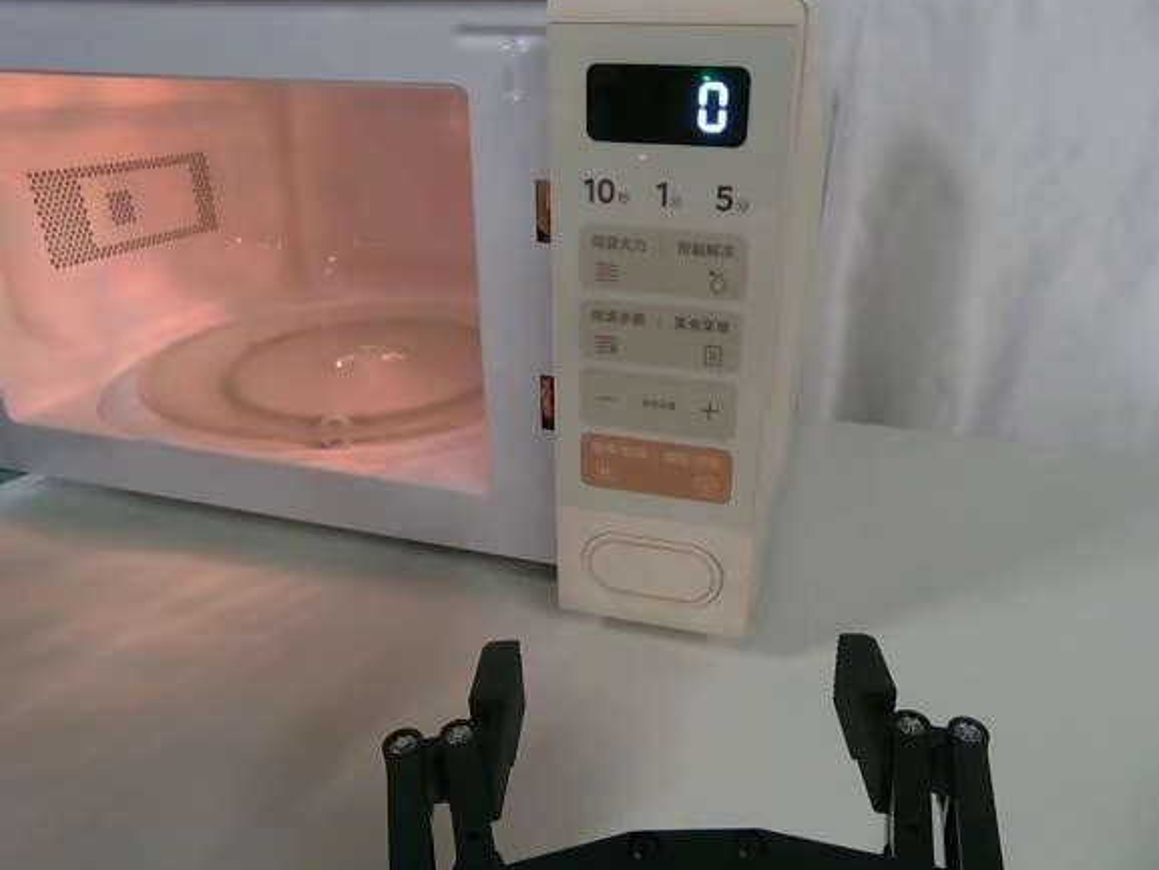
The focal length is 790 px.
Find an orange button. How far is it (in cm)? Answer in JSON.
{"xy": [635, 465], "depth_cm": 30.2}
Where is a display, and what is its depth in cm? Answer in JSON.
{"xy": [639, 103], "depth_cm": 25.1}
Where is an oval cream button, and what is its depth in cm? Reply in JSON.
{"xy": [653, 569], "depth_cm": 31.9}
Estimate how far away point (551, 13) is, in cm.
24.6
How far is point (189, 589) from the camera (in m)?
0.364
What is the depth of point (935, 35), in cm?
52.9
